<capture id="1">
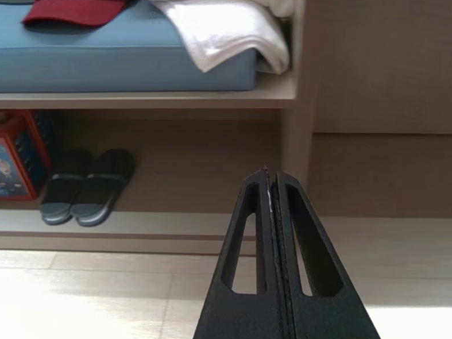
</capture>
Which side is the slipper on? left
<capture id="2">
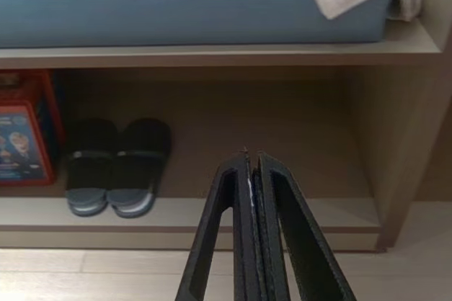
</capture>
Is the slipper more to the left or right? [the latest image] left
